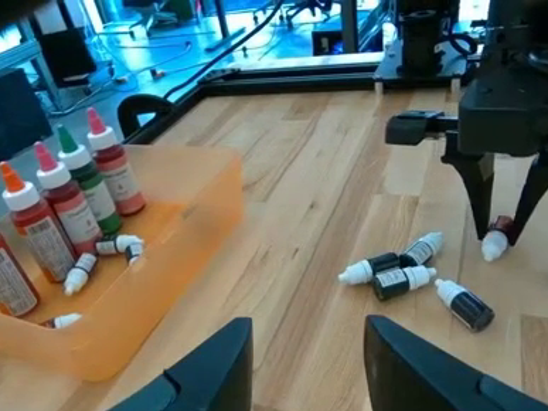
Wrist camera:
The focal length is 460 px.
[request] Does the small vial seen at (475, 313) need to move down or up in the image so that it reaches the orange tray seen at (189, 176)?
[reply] up
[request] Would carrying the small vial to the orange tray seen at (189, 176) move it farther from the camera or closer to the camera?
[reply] farther
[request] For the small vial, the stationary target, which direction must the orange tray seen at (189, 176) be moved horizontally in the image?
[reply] right
